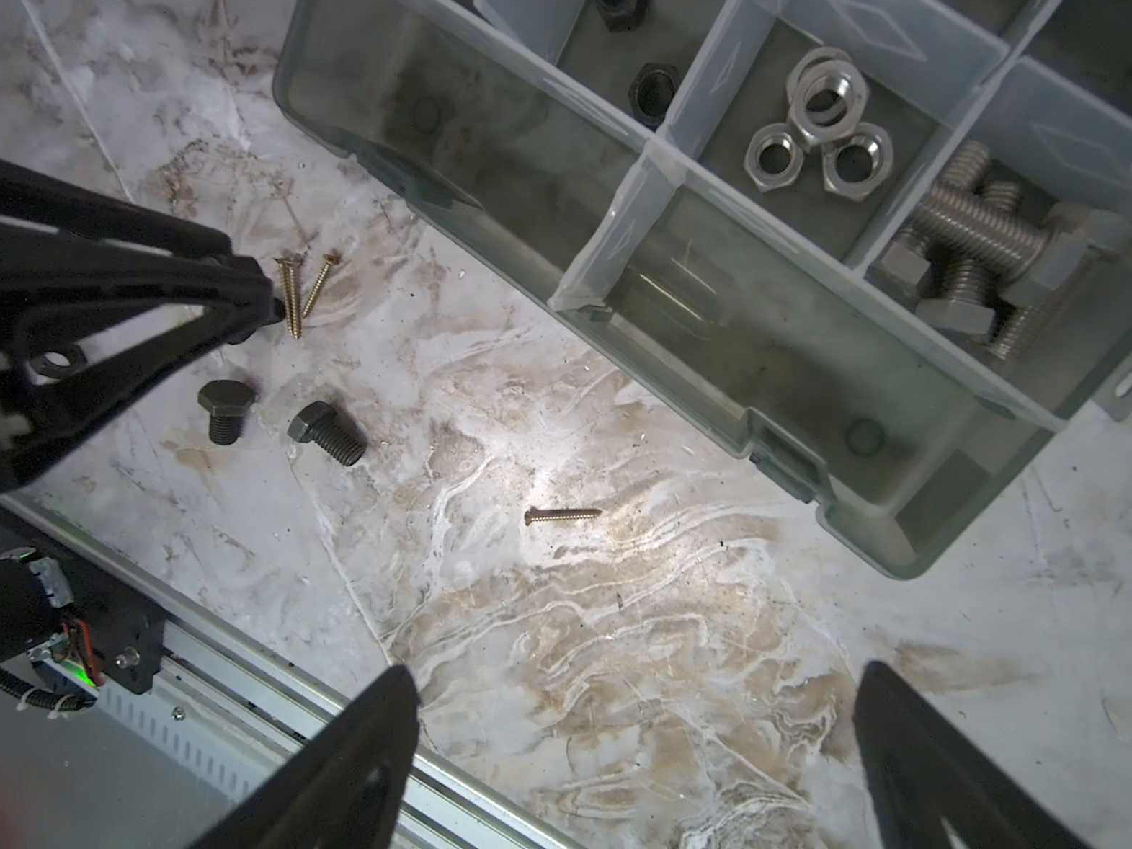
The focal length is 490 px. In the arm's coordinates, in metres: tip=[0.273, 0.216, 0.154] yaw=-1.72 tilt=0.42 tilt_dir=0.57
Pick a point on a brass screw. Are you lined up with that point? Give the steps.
Brass screw: at (535, 514)
Spot straight below the gripper: (716, 482)
Error right in the picture ≈ -0.093 m
Error up in the picture ≈ -0.022 m
Picture right, in the arm's axes = (cos(yaw), sin(yaw)) = (cos(-1.72), sin(-1.72)) = (-0.149, -0.989)
Picture up, in the arm's axes = (-sin(yaw), cos(yaw)) = (0.989, -0.149)
Move = error right · picture right + error up · picture up = -0.093 · (-0.149, -0.989) + (-0.022) · (0.989, -0.149) = (-0.008, 0.095) m
New position = tip + move = (0.273, 0.216) + (-0.008, 0.095) = (0.265, 0.311) m
Distance to move = √((-0.008)² + 0.095²) = 0.095 m
Lined up (within 0.02 m)? 0.095 ≥ 0.02, so no
